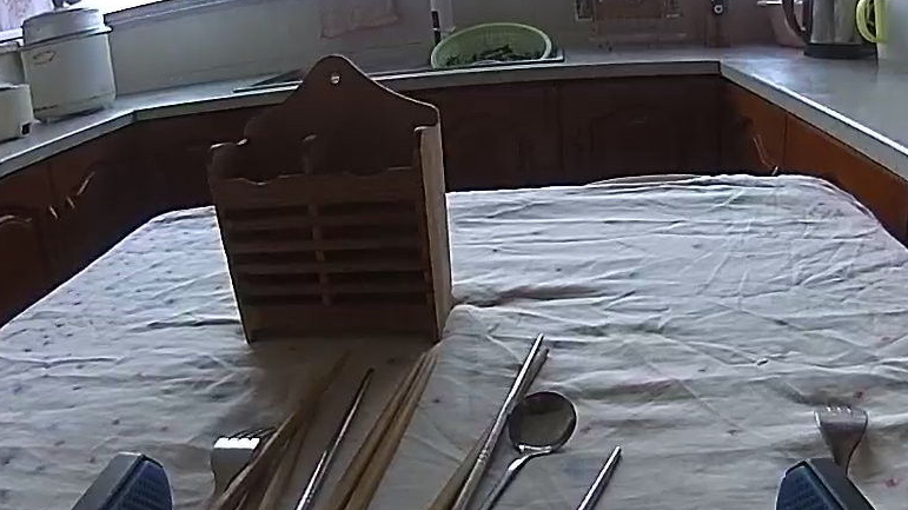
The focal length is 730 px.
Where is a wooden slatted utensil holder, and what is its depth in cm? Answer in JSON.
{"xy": [327, 198], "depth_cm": 45.2}
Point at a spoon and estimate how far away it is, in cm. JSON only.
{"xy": [544, 421], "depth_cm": 35.9}
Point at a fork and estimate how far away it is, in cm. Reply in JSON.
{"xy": [839, 421], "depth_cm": 31.8}
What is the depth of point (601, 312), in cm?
49.1
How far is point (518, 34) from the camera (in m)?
1.851
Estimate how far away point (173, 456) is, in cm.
35.9
